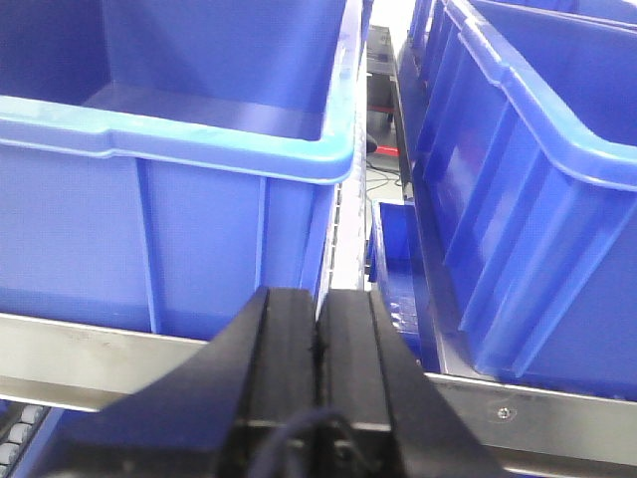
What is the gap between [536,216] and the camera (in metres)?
0.27

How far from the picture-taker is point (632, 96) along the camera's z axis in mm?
515

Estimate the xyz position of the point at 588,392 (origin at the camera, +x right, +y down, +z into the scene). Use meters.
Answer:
(0.179, 0.113, 0.315)

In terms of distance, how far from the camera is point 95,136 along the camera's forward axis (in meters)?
0.23

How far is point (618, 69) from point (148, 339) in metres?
0.53

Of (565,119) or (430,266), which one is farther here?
(430,266)

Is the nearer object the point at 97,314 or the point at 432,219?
the point at 97,314

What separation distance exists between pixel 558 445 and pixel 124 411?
359 millimetres

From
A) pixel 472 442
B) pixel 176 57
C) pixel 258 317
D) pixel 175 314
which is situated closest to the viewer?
pixel 472 442

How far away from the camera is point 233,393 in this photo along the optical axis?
0.237 ft

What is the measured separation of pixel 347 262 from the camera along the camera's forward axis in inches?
17.18

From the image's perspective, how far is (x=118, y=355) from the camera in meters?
0.34

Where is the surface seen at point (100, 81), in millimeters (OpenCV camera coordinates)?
(-249, -163, 594)

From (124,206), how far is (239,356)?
0.20 meters

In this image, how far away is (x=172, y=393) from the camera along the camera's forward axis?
0.07 m

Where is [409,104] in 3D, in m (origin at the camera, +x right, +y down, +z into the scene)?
(0.156, -0.172, 0.751)

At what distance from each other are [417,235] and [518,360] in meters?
0.17

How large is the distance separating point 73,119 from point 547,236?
9.44 inches

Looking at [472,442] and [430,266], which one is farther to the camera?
[430,266]

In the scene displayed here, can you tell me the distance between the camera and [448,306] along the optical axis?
0.38 m

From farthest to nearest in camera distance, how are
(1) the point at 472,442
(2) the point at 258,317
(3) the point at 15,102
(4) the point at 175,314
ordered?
(4) the point at 175,314, (3) the point at 15,102, (2) the point at 258,317, (1) the point at 472,442

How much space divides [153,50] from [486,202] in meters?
0.49

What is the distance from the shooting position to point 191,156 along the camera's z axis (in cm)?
23.7
